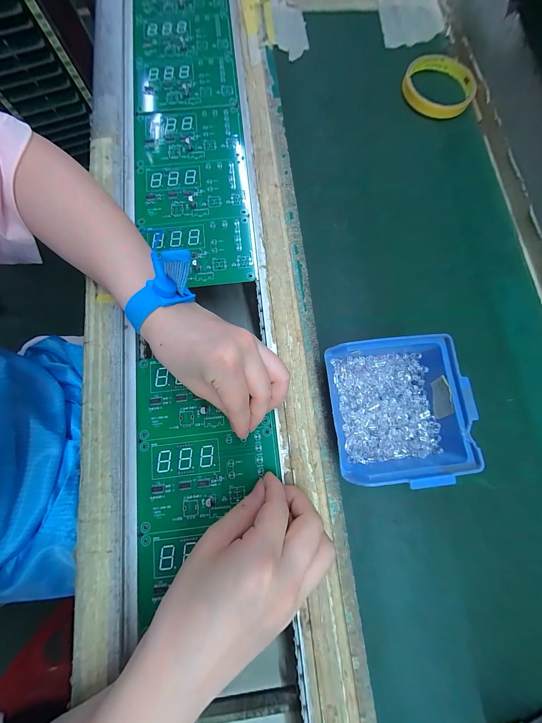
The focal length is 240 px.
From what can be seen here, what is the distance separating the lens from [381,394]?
0.208 meters

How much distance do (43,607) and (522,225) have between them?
4.585ft

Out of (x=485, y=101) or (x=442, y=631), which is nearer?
(x=442, y=631)

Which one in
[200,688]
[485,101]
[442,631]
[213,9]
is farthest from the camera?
[213,9]

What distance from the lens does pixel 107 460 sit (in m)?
0.207

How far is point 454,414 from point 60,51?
36.88 inches

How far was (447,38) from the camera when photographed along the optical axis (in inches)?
12.11

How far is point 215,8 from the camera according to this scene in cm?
34.2

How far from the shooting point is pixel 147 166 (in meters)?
0.280

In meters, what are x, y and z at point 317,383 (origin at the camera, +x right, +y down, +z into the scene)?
(0.043, 0.020, 0.219)

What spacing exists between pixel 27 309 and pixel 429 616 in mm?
1649

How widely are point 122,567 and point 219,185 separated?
0.383 m

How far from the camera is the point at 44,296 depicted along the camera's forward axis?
1164 mm

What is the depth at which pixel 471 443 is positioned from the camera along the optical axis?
0.171m

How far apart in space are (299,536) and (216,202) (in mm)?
327

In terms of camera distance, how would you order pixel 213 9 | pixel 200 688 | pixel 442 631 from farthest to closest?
pixel 213 9 → pixel 442 631 → pixel 200 688

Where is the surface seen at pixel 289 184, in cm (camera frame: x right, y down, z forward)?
(2.0, -19.2, 26.0)

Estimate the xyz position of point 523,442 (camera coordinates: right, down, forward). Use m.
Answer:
(0.229, 0.074, 0.217)

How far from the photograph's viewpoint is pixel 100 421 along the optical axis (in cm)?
21.4

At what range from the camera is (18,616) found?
71.5 cm

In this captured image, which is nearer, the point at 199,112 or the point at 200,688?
the point at 200,688

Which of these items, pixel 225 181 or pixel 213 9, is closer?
pixel 225 181

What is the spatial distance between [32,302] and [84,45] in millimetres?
1002
